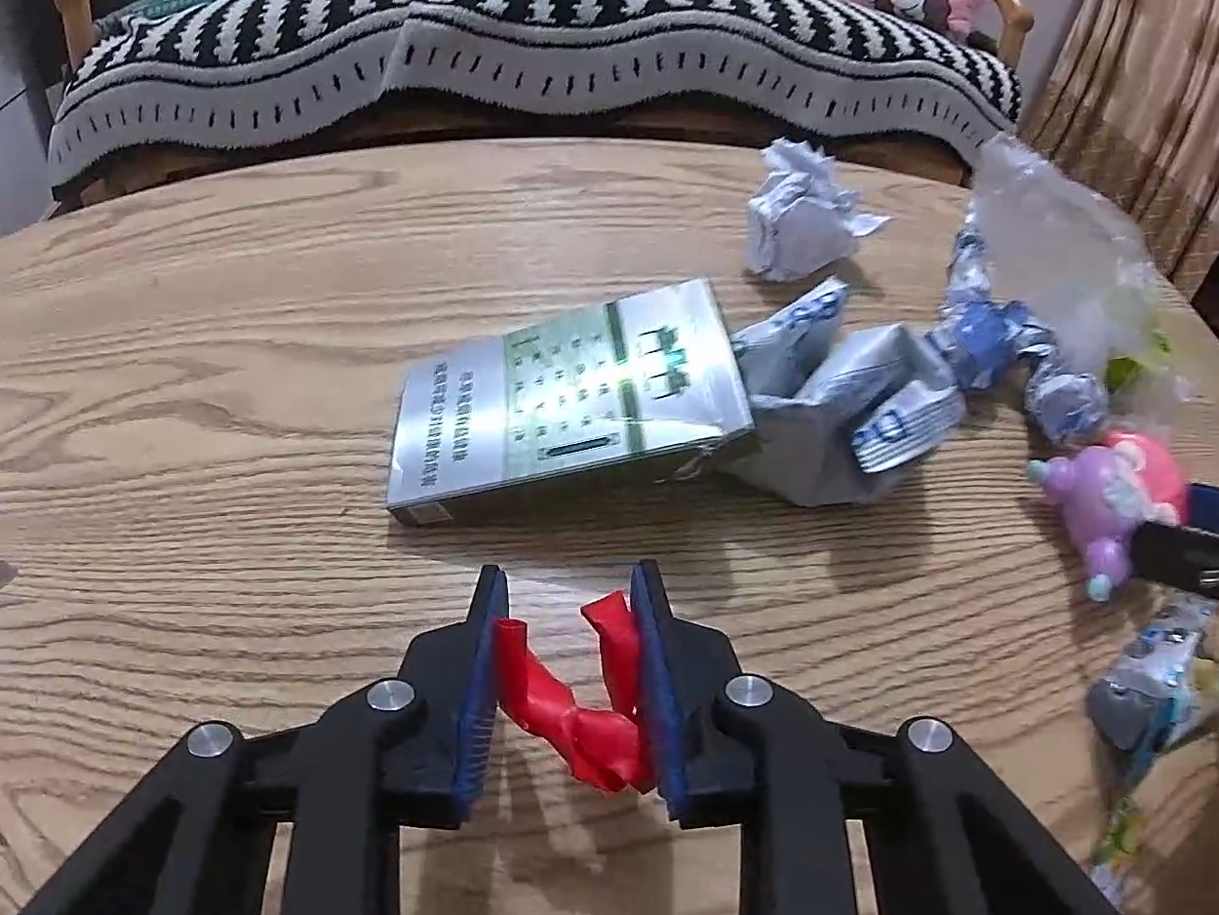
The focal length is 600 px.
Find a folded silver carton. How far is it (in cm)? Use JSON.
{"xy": [842, 414], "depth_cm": 15.5}
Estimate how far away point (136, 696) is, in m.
0.13
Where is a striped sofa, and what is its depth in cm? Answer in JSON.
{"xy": [520, 25], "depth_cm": 63.1}
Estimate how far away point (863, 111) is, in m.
0.74
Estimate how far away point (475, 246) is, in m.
0.26
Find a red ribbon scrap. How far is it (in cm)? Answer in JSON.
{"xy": [575, 726], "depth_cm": 9.4}
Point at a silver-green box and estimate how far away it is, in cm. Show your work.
Pixel: (570, 395)
Opposite edges: (391, 448), (736, 367)
Size in pixels = sqrt((736 - 391)**2 + (448 - 367)**2) = 354 px
Actual size ~ 10.1 cm
Distance from the camera = focal length * actual size / size in pixels = 600 * 10.1 / 354 = 17.1 cm
